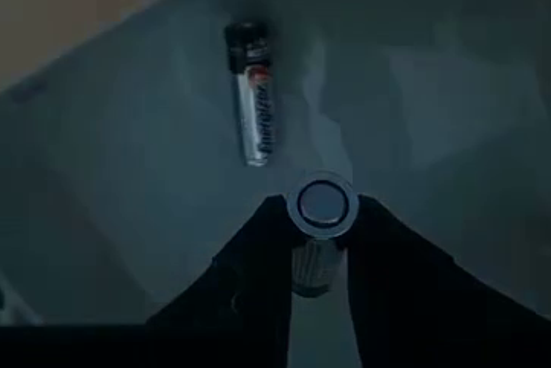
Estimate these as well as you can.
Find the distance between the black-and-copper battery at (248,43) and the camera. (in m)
0.157 metres.
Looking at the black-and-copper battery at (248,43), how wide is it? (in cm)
1.3 centimetres.
